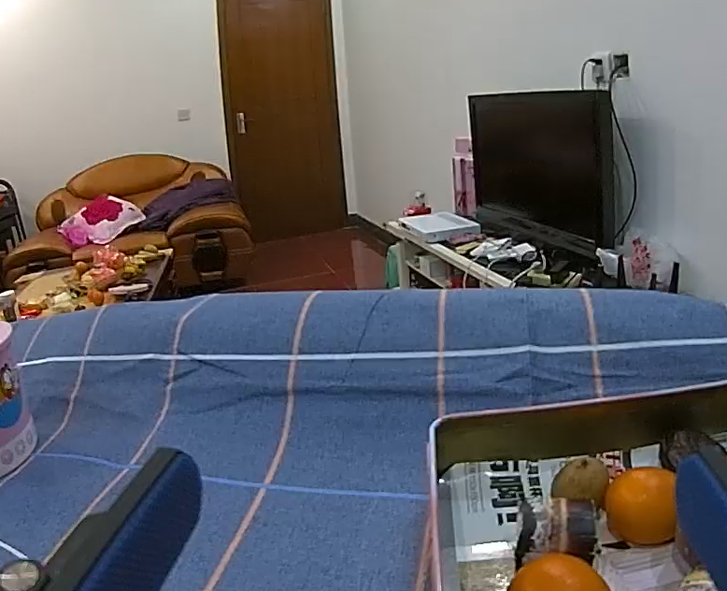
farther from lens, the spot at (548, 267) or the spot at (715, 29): The spot at (548, 267)
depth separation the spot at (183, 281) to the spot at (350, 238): 1.04 m
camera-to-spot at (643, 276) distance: 1.33 m
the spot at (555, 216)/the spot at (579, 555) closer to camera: The spot at (579, 555)
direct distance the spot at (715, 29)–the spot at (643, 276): 0.66 m
